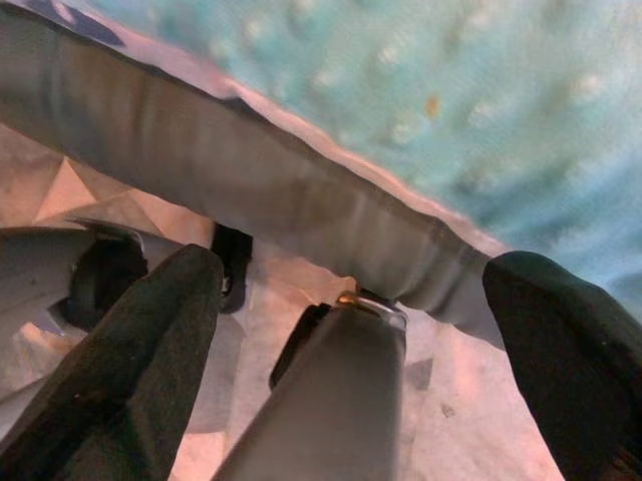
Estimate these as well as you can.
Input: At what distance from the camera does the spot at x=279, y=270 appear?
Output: 0.687 m
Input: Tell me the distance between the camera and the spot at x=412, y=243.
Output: 0.203 m
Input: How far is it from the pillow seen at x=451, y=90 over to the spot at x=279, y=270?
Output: 0.598 m
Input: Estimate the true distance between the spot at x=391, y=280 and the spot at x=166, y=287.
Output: 0.160 m
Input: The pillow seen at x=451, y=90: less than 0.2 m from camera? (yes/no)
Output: yes
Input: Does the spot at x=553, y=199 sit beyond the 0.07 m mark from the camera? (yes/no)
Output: yes
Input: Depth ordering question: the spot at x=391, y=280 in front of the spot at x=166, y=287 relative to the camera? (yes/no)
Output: no
